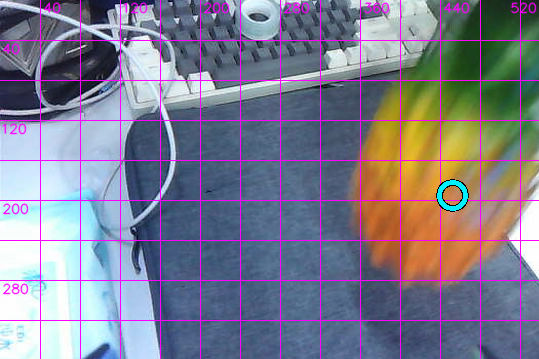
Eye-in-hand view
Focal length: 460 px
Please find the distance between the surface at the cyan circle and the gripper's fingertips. 0.145 m
